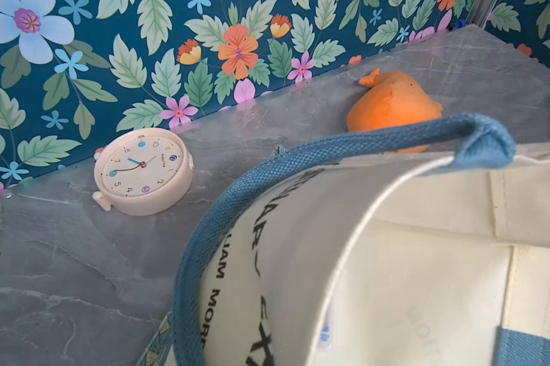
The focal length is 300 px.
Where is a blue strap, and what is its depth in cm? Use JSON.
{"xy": [528, 354], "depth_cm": 19.8}
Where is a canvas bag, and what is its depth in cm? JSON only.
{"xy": [335, 265], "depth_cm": 7.5}
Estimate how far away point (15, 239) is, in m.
0.39
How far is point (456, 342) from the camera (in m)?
0.21
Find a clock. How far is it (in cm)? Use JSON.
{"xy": [142, 167], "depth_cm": 41.6}
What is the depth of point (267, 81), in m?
0.55
